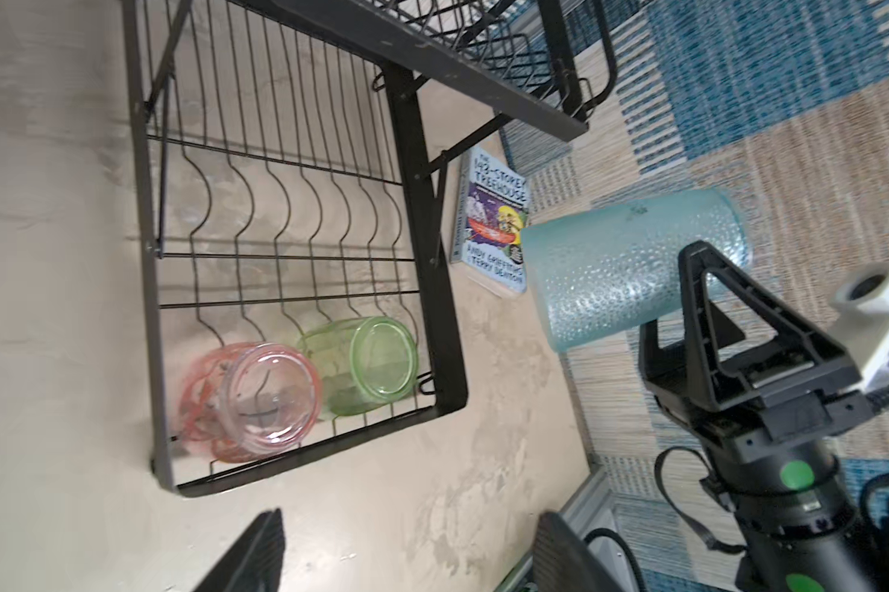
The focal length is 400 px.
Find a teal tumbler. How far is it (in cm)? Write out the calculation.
Location: (602, 256)
Edge pixels: (533, 293), (742, 221)
Size in the image = √((742 − 533)² + (293 − 221)²) = 221 px
Actual size ≈ 11.9 cm
Depth = focal length × actual size ÷ size in the image = 400 × 11.9 ÷ 221 = 21.5 cm
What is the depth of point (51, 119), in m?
0.295
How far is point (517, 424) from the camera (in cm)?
58.8
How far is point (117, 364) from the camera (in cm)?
29.3
